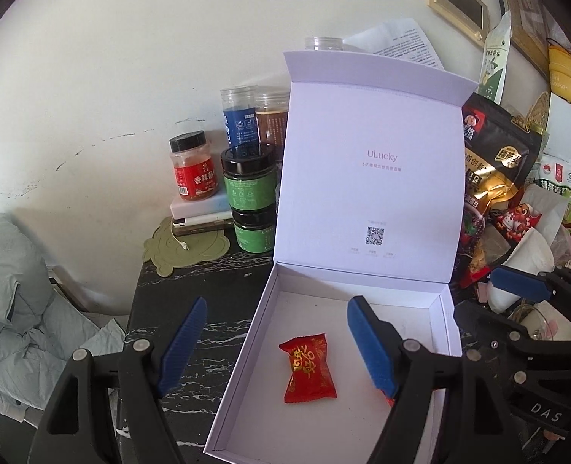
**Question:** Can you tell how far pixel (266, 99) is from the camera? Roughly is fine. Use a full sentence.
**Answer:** Pixel (266, 99) appears at a camera distance of 0.28 m.

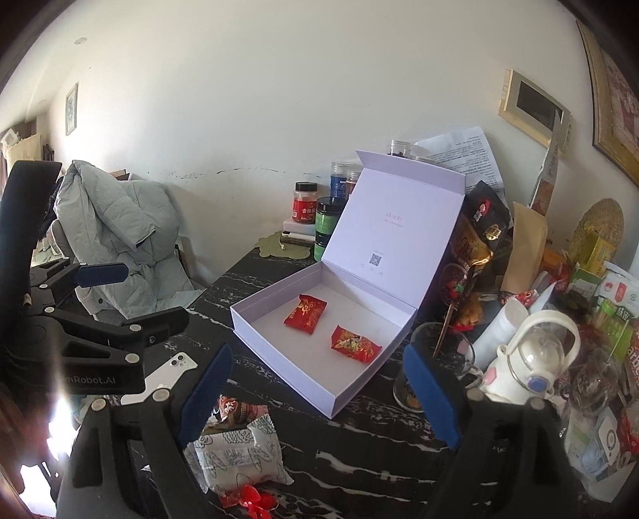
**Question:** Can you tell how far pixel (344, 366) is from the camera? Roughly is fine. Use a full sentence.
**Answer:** Pixel (344, 366) appears at a camera distance of 0.36 m.

